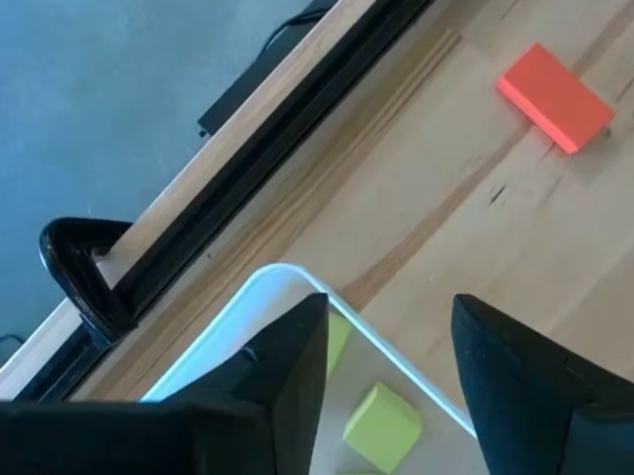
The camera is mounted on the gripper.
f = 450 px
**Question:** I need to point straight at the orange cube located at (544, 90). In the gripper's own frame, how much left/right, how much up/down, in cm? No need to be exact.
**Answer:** 10 cm to the right, 5 cm up

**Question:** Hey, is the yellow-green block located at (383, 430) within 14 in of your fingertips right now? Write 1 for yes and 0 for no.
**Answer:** 1

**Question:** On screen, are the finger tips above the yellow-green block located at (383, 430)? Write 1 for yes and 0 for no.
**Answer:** 1

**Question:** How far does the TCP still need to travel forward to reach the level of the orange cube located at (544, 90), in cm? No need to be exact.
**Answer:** ~17 cm

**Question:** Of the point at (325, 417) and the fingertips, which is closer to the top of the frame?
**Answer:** the fingertips

